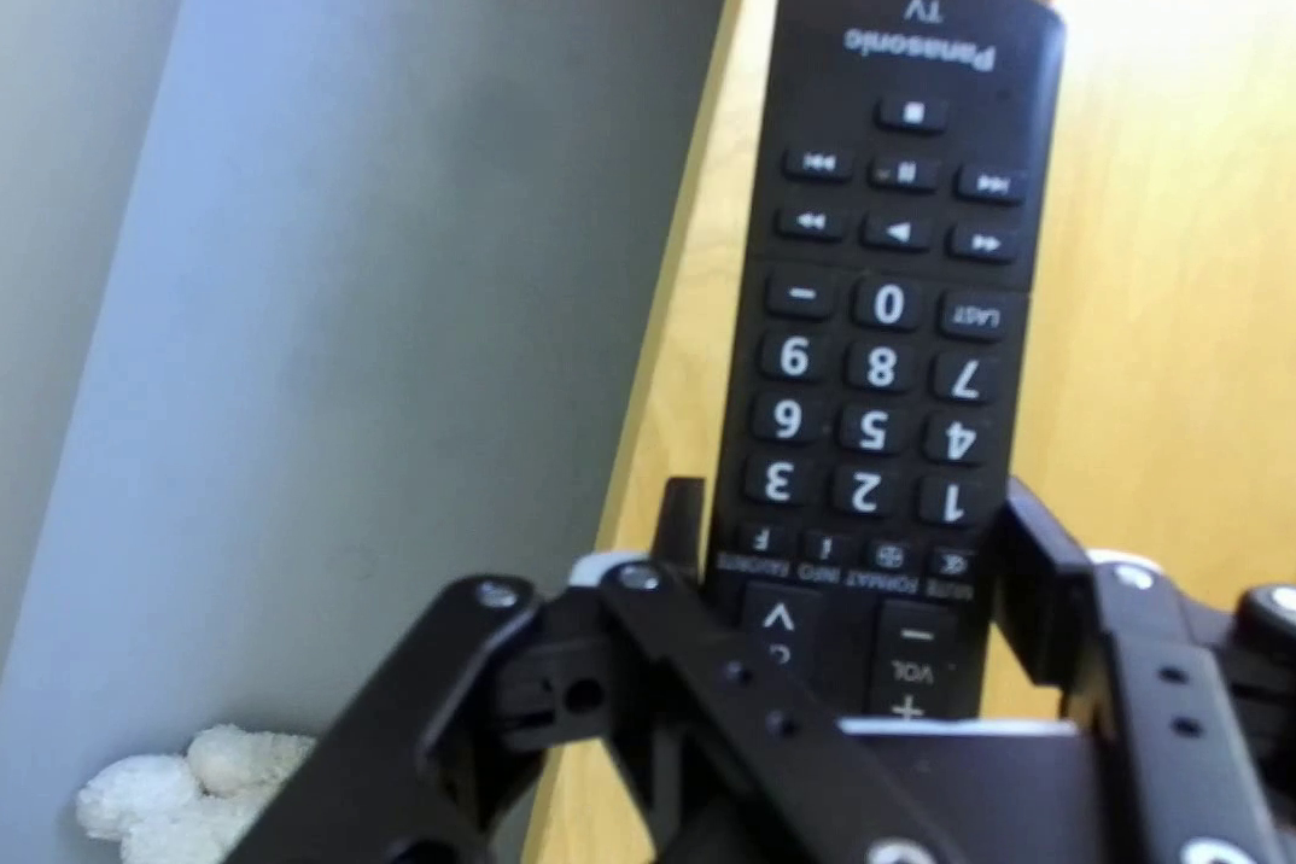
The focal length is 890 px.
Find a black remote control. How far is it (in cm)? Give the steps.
Position in the image: (912, 77)
Endpoints: (736, 328), (1019, 364)
Size in pixels = √((1019 - 736)² + (364 - 328)²) = 285 px
Actual size ≈ 4.6 cm
Depth = focal length × actual size / size in pixels = 890 × 4.6 / 285 = 14.4 cm
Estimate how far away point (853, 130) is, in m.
0.142
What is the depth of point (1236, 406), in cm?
32.6
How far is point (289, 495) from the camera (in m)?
0.454
